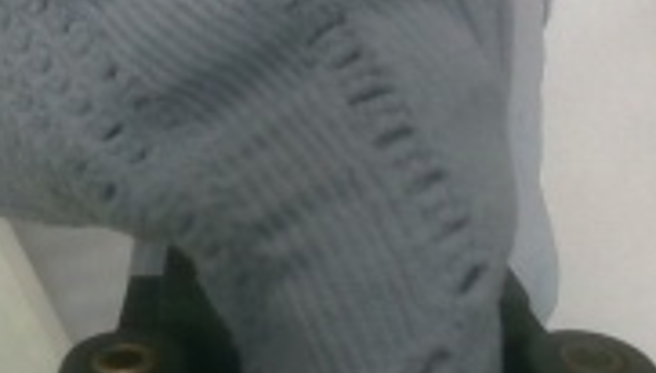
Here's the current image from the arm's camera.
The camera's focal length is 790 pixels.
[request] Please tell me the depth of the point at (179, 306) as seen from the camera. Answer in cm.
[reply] 8.4 centimeters
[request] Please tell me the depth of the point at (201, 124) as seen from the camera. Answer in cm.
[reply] 7.6 centimeters
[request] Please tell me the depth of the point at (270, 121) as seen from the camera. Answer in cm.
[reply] 7.5 centimeters
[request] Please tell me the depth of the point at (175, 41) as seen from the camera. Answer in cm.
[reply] 7.4 centimeters
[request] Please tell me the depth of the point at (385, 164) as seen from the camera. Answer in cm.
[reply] 7.5 centimeters
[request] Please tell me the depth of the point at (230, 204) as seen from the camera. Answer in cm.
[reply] 7.6 centimeters
